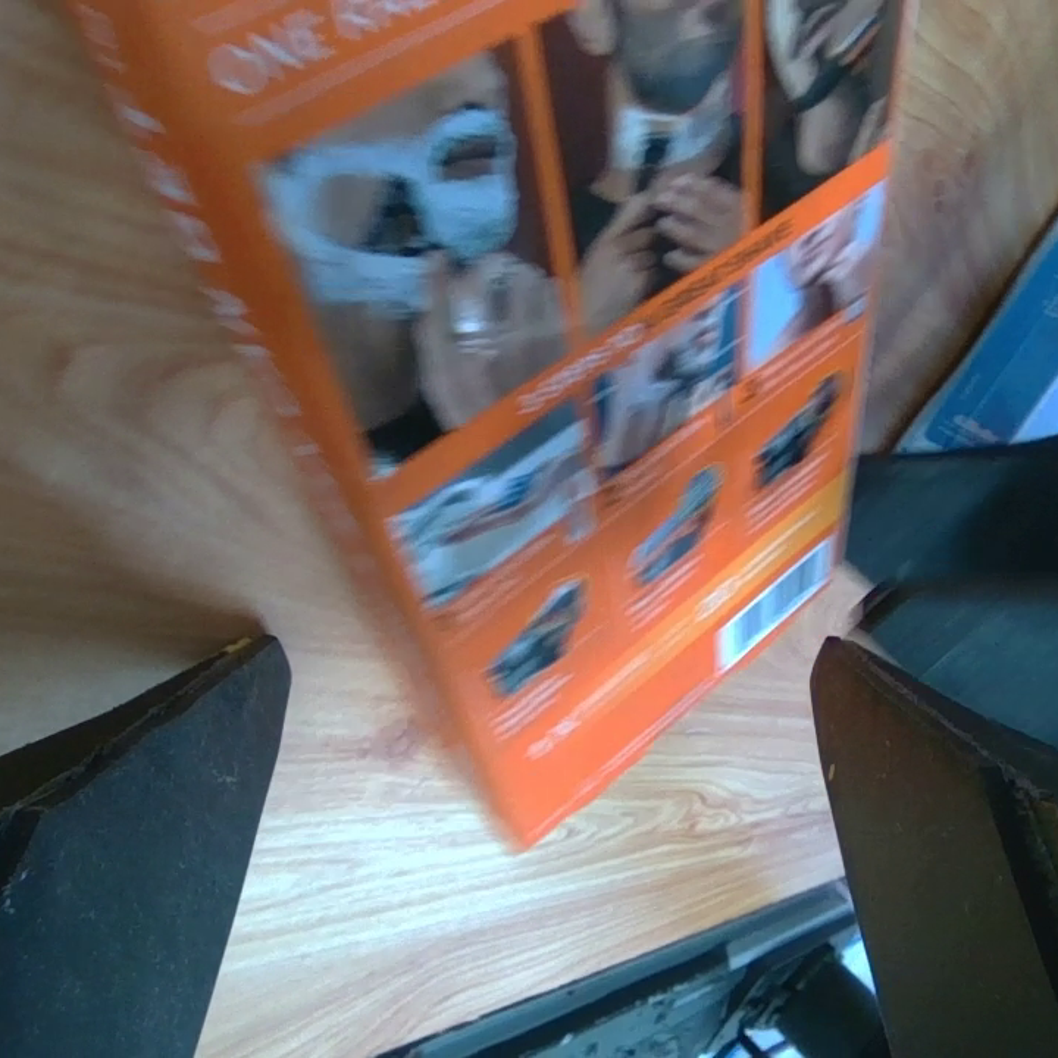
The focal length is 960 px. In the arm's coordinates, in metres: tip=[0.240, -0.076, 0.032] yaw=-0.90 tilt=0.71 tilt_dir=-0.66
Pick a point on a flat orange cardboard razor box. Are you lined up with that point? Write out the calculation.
Flat orange cardboard razor box: pixel (567, 443)
Where the gripper would land if it went straight down: (523, 639)
Error right in the picture ≈ 0.007 m
Error up in the picture ≈ 0.036 m
Picture right, in the arm's axes = (cos(yaw), sin(yaw)) = (cos(-0.90), sin(-0.90)) = (0.622, -0.783)
Picture up, in the arm's axes = (-sin(yaw), cos(yaw)) = (0.783, 0.622)
Move = error right × picture right + error up × picture up = 0.007 × (0.622, -0.783) + 0.036 × (0.783, 0.622) = (0.033, 0.017) m
Target = tip + move = (0.240, -0.076) + (0.033, 0.017) = (0.273, -0.059) m
Length of the move = √(0.033² + 0.017²) = 0.037 m
Lined up (within 0.02 m)? 0.037 ≥ 0.02, so no
